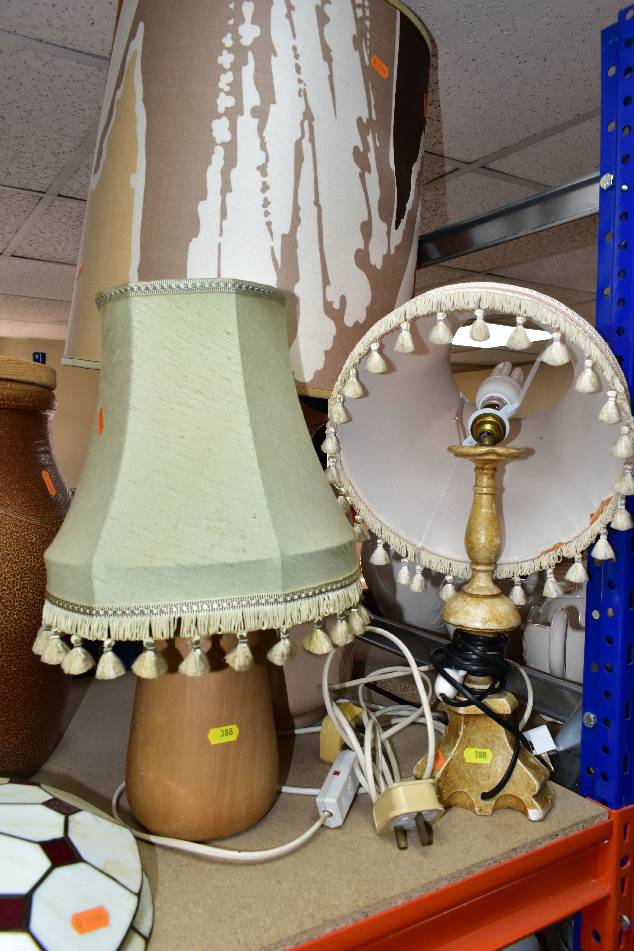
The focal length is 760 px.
Measure longest side of the tassel trim on shade at (203, 612). Answer in centimeters. A rough figure will do. Just the number.
Answer: 23
How far does the table lamp with wooden base at (200, 545) extend at its longest in centimeters? A rough figure will do. Just the number.
Answer: 43
Edge to edge, how wide is the tapered wooden lamp base at (196, 756) in centimeters? A rough figure will do. Just the number.
Answer: 13
Find the true width of the table lamp with wooden base at (200, 545). Answer in centimeters. A rough figure will do. Just the number.
Answer: 23
Given the tapered wooden lamp base at (196, 756) and the tassel trim on shade at (203, 612), return the one farther from the camera.
Answer: tapered wooden lamp base
